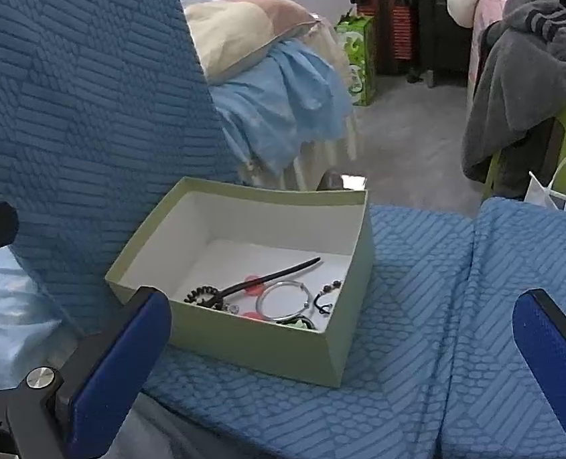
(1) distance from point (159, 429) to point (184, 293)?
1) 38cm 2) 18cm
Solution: 2
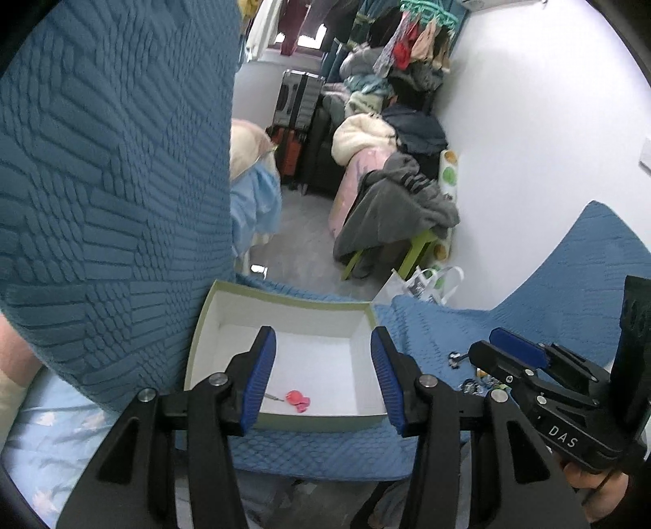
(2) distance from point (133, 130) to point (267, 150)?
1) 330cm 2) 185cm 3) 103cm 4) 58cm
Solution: 4
